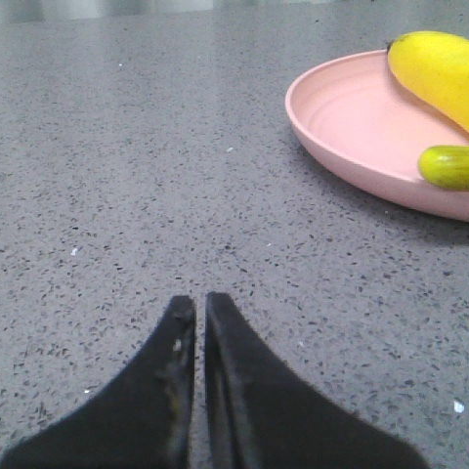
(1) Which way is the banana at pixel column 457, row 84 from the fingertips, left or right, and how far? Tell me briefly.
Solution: 5.7 inches to the right.
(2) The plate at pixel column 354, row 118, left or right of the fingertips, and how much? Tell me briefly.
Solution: It comes to 4.1 inches to the right.
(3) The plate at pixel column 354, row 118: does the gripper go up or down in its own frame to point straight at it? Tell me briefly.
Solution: Go up.
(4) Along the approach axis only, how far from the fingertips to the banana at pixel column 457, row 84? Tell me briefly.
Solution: Still 6.9 inches.
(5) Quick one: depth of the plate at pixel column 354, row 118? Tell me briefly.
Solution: 12.2 inches from the camera.
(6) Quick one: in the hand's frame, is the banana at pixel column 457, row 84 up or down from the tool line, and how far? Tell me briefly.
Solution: Move 1.8 inches up.
